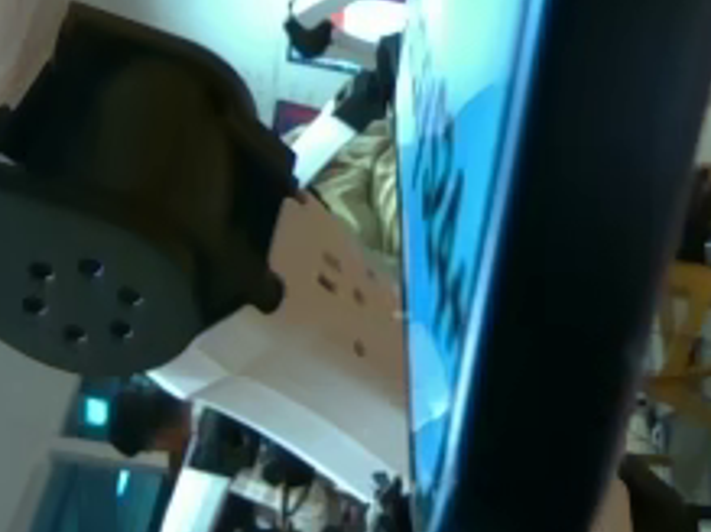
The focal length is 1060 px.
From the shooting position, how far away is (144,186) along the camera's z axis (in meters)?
0.29

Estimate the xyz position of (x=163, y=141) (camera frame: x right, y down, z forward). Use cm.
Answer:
(-5.2, -3.5, 30.0)

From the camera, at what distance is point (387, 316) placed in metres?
0.35

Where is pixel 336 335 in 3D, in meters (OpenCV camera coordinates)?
(-0.005, 0.021, 0.328)

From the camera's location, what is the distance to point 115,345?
30.1 centimetres

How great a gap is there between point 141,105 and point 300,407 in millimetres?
106

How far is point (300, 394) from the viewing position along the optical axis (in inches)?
13.28

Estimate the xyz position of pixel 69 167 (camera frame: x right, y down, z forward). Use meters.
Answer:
(-0.073, -0.026, 0.283)

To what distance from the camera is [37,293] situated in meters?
0.29

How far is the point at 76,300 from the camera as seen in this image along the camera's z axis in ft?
0.96

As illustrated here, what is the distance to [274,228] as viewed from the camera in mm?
323

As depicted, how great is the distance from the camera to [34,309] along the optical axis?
29.8cm

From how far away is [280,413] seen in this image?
1.126 ft
